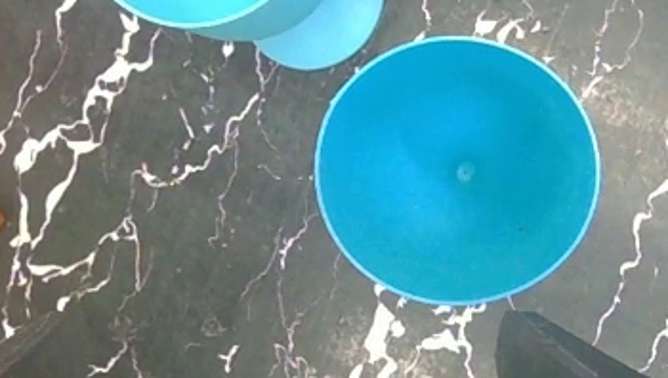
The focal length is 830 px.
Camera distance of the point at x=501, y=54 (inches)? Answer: Roughly 10.0 inches
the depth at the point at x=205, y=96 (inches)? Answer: Roughly 17.2 inches
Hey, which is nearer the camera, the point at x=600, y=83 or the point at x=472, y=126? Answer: The point at x=472, y=126
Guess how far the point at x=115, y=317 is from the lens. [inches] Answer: Roughly 17.8 inches
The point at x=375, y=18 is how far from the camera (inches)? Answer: Roughly 16.4 inches
